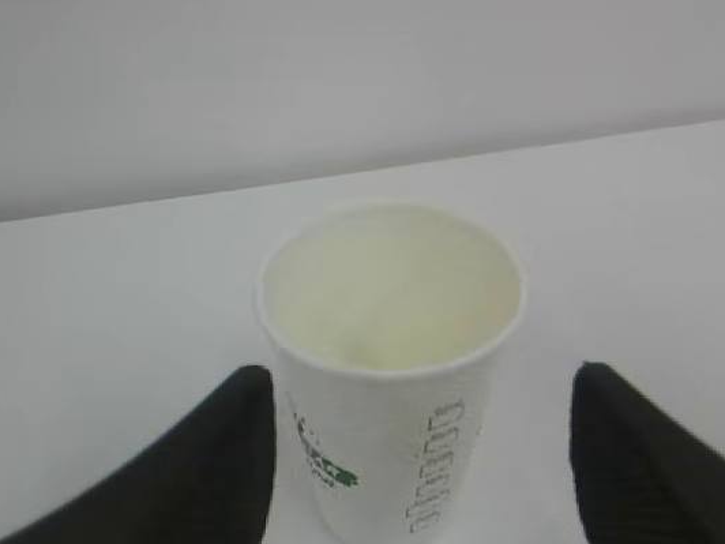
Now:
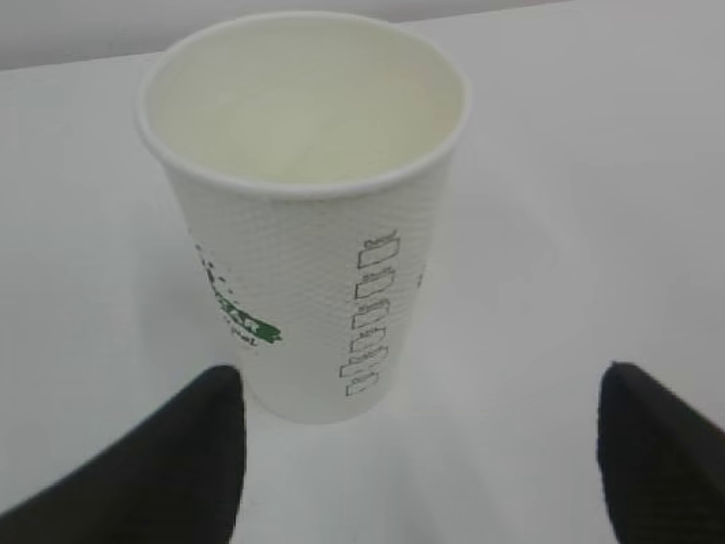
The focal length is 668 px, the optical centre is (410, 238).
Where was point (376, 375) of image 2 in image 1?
[438, 514]
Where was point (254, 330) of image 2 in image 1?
[334, 475]
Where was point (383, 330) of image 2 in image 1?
[446, 477]
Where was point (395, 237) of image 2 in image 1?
[461, 404]
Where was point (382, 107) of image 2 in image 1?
[447, 272]
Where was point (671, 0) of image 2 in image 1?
[714, 129]
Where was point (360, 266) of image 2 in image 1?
[430, 428]
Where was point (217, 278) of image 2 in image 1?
[306, 430]
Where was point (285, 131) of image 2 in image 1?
[362, 289]
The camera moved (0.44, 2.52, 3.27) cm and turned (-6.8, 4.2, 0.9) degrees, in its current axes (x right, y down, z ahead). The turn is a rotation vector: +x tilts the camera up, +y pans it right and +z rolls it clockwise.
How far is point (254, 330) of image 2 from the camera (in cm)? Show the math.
Same point in image 1: (334, 475)
Lens distortion: small
Without the rotation = (334, 475) rotated by (6.8, -4.2, -0.9) degrees = (290, 392)
Disparity in y = 392 - 330 = 62 px
Pixels from centre = 392 - 238 = 154 px
Depth = (focal length · move down - pixels from centre · move ahead) / disparity = (668 · 2.52 - 154 · 3.27) / 62 = (1683.36 - 503.58) / 62 = 1179.78 / 62 = 19.0 cm
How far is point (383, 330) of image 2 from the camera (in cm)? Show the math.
Same point in image 1: (446, 477)
Lens distortion: small
Without the rotation = (446, 477) rotated by (6.8, -4.2, -0.9) degrees = (400, 390)
Disparity in y = 390 - 330 = 60 px
Pixels from centre = 390 - 238 = 152 px
Depth = (focal length · move down - pixels from centre · move ahead) / disparity = (668 · 2.52 - 152 · 3.27) / 60 = (1683.36 - 497.04) / 60 = 1186.32 / 60 = 19.8 cm
